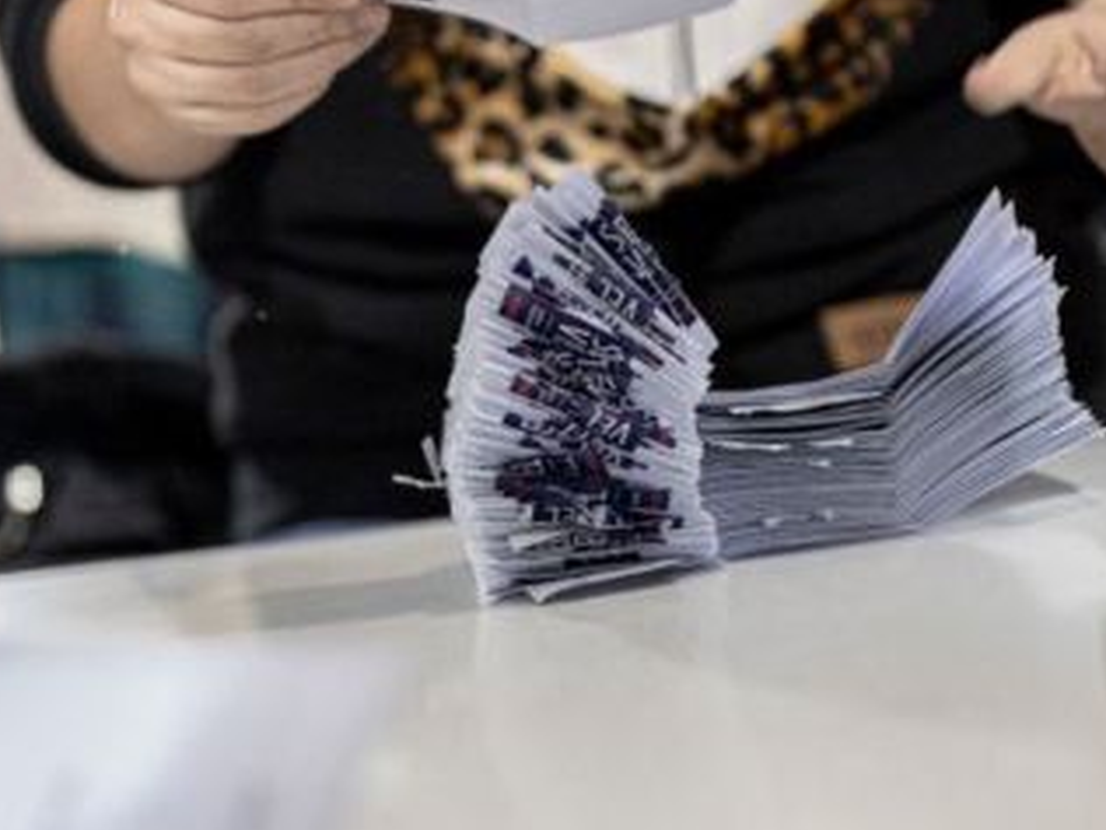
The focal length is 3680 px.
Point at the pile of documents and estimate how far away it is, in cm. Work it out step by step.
Location: (701, 460)
Endpoints: (449, 425), (1065, 390)
Apparent span = sqrt((1065 - 449)^2 + (425 - 390)^2) = 617 px
Actual span ≈ 17.0 cm
Distance = focal length * actual span / apparent span = 3680 * 17.0 / 617 = 101.4 cm
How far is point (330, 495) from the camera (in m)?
1.222
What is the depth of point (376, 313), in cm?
117.3
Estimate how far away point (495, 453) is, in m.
1.003
